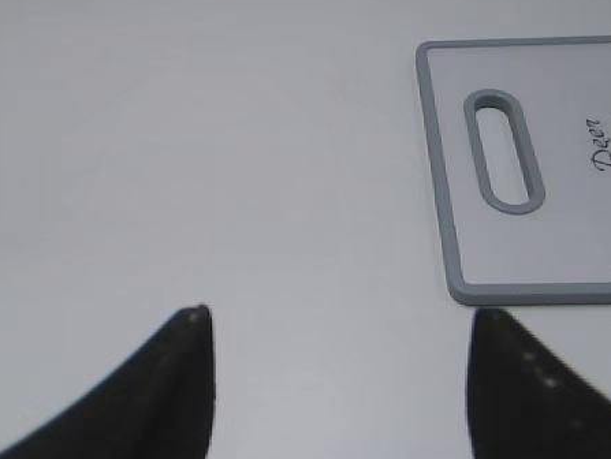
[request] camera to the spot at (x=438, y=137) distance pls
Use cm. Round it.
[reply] 45 centimeters
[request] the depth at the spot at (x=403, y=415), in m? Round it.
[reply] 0.35 meters
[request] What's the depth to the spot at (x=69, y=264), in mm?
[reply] 412 millimeters
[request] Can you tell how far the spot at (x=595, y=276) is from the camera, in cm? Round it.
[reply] 38 centimeters
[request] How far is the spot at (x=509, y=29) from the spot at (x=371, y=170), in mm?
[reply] 186 millimeters
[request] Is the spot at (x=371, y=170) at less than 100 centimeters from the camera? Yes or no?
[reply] yes
